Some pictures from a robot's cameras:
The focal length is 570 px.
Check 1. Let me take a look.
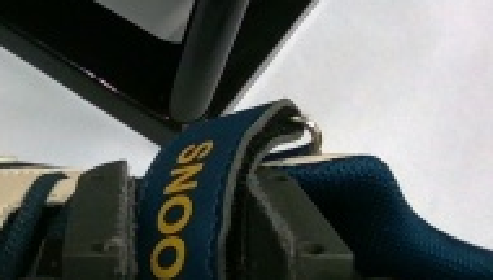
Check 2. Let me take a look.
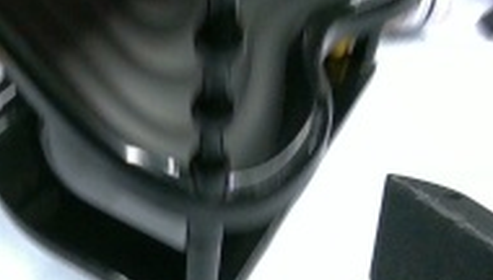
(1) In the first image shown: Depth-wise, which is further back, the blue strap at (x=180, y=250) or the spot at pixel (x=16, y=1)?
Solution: spot at pixel (x=16, y=1)
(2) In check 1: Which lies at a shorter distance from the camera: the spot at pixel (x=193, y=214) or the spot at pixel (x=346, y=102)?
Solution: spot at pixel (x=193, y=214)
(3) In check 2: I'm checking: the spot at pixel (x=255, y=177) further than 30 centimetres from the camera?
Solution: no
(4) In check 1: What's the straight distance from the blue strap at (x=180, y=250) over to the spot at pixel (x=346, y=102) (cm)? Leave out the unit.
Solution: 19.2
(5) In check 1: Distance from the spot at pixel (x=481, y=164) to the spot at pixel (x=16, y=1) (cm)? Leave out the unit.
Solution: 21.2
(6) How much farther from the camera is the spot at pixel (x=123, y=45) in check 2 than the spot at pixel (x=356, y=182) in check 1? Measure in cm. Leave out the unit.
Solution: 11.1
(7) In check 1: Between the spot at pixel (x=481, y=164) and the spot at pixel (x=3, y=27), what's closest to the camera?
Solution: spot at pixel (x=3, y=27)
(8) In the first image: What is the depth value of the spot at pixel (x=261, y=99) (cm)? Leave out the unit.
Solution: 25.3
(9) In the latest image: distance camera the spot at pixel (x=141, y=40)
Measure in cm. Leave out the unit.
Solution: 25.6
